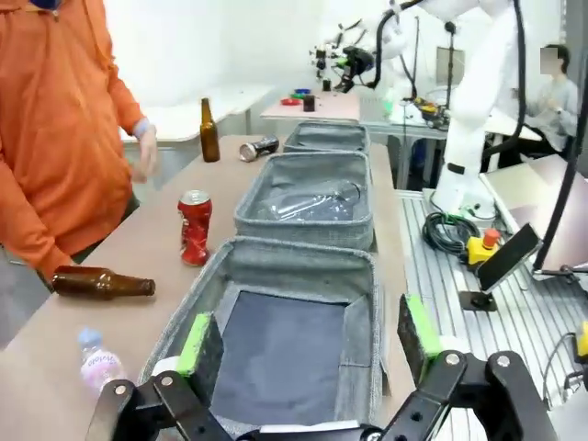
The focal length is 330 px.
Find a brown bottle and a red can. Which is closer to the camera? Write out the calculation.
Brown bottle: at (209, 135), depth: about 93.0 cm
Red can: at (195, 206), depth: about 49.6 cm
Depths: 49.6 < 93.0
Closer to the camera: red can
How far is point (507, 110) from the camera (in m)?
2.210
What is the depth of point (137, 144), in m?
1.328
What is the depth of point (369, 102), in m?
2.359
